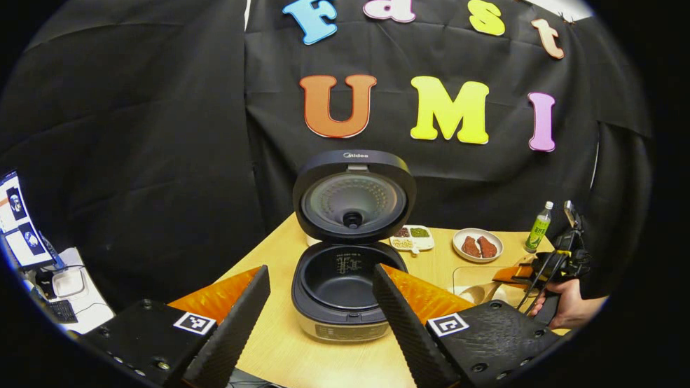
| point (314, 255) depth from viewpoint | 45.6 cm |
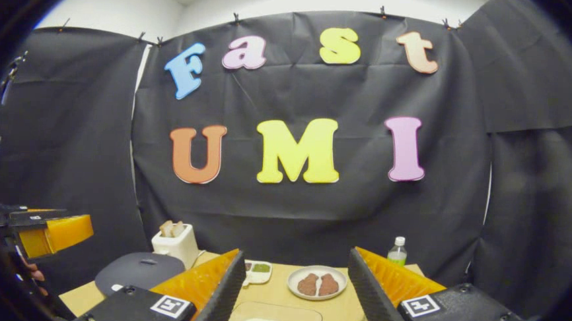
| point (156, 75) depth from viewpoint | 93.1 cm |
